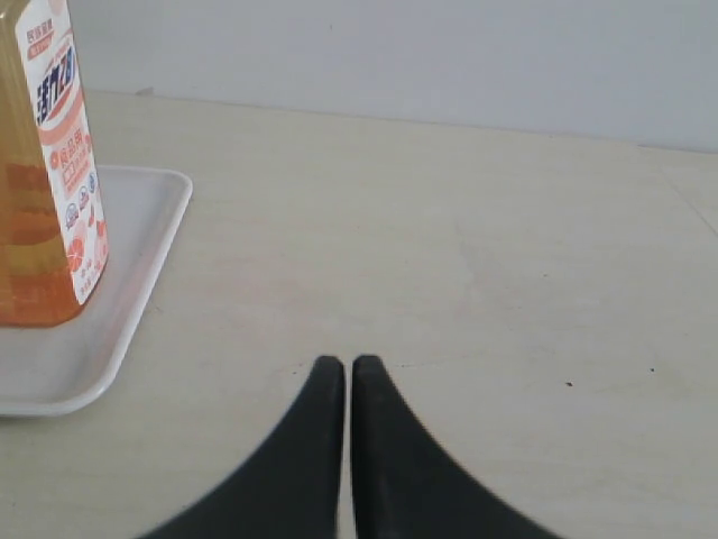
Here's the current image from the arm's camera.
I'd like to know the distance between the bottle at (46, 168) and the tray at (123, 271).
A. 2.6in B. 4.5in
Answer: B.
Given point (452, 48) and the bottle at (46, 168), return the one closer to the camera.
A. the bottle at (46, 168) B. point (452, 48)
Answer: A.
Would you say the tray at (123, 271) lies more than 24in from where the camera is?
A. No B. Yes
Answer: A.
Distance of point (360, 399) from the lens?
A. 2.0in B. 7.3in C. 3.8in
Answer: C.
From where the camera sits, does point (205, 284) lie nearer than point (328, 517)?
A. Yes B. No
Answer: B.
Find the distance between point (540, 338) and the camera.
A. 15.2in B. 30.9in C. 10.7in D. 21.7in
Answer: A.
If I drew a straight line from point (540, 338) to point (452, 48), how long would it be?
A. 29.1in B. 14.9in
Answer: B.
